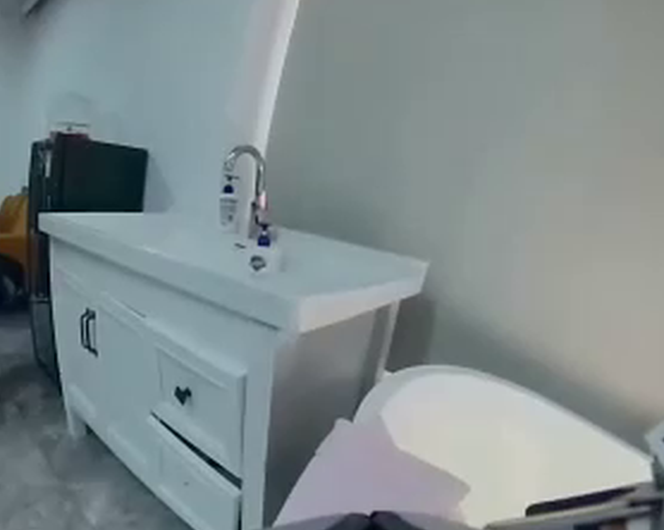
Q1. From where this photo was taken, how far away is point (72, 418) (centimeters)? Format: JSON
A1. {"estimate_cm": 108.5}

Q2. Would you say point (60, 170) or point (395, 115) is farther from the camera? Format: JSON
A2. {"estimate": "point (60, 170)"}

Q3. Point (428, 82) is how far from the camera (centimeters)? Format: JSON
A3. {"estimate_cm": 98.3}

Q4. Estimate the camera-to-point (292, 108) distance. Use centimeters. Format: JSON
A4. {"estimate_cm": 125.3}

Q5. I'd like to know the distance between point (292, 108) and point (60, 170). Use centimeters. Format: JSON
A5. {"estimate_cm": 90.5}

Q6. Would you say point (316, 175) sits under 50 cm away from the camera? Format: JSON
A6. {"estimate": false}

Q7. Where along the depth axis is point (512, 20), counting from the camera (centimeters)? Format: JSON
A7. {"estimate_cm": 84.5}

